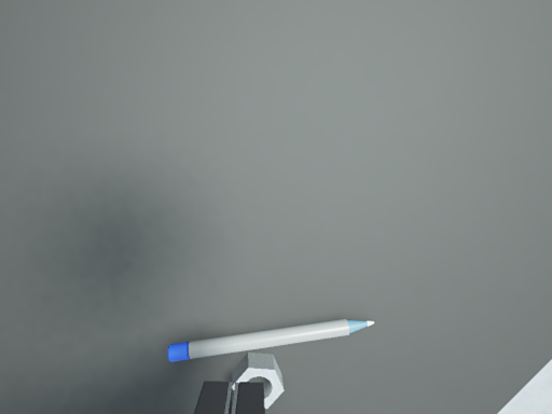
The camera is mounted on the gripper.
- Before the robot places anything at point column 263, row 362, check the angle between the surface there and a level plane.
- Roughly 90 deg.
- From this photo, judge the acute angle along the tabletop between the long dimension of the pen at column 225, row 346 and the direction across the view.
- Roughly 6 deg.
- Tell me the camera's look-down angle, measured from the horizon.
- Roughly 76 deg.
